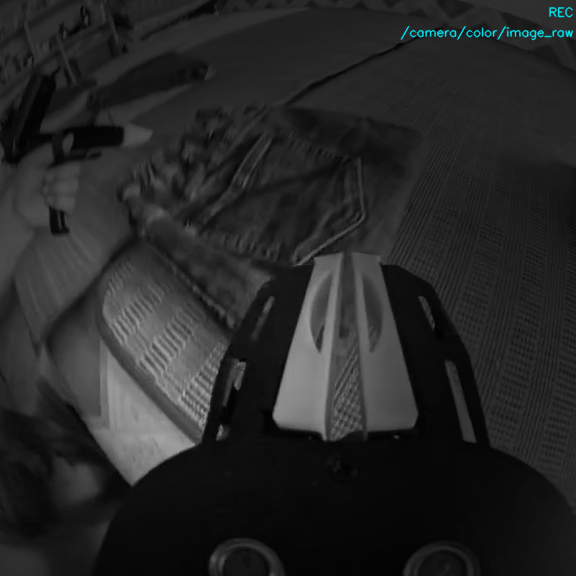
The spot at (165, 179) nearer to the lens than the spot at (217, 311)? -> No
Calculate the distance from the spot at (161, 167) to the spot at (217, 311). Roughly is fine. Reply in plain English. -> About 362 mm, straight-line.
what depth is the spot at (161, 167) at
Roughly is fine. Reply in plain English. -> Estimated at 546 mm.
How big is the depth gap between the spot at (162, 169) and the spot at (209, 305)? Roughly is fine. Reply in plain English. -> My estimate is 123 mm.
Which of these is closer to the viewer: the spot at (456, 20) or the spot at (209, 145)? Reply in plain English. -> That would be the spot at (209, 145).
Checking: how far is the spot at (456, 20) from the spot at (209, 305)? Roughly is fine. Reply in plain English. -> ~2042 mm
